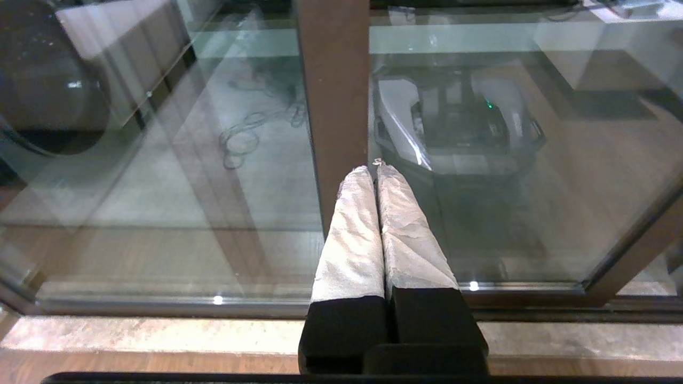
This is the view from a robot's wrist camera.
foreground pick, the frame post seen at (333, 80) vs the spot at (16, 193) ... The frame post seen at (333, 80).
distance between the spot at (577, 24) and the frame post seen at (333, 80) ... 31.3 centimeters.
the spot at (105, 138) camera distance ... 54.9 centimeters.
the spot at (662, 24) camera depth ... 42.6 centimeters.
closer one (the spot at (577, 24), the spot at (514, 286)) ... The spot at (577, 24).
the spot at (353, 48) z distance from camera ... 39.5 centimeters.
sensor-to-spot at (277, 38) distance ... 41.9 centimeters.
